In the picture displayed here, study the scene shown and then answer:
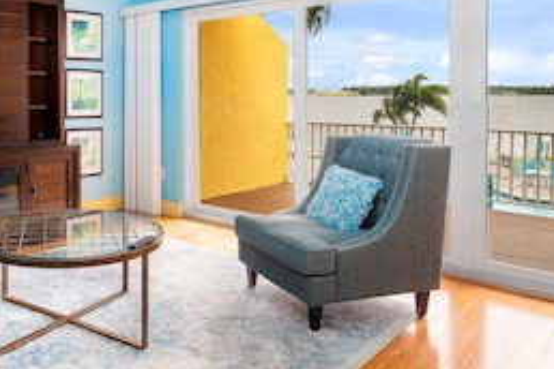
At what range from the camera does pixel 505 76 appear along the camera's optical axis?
368 cm

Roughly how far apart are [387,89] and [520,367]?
2019 millimetres

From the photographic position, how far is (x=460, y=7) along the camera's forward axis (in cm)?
365

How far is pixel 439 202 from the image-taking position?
3.08 m

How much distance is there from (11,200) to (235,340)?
2077mm

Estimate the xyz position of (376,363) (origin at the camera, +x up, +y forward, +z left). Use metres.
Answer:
(-0.73, 2.68, -0.37)

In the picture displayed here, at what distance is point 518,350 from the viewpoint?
2.95m

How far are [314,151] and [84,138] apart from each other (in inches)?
81.8

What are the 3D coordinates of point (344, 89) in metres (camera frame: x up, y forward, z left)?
(0.77, 4.35, -0.47)

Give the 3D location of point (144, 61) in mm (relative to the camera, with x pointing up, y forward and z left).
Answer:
(1180, 4897, 1260)

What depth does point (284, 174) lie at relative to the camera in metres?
5.96

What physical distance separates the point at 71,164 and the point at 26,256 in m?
2.14

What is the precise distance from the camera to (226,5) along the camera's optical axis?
4557 millimetres

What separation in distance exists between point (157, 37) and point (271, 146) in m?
1.71

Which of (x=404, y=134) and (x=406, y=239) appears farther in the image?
(x=404, y=134)

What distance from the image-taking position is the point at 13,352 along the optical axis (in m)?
2.31

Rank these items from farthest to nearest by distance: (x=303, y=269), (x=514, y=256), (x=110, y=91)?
1. (x=110, y=91)
2. (x=514, y=256)
3. (x=303, y=269)

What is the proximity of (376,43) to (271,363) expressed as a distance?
249cm

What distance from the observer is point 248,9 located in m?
4.49

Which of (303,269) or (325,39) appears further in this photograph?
(325,39)

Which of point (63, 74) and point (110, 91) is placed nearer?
point (63, 74)

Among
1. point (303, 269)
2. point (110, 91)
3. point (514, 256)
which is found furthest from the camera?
point (110, 91)

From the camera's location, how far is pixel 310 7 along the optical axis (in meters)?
4.23
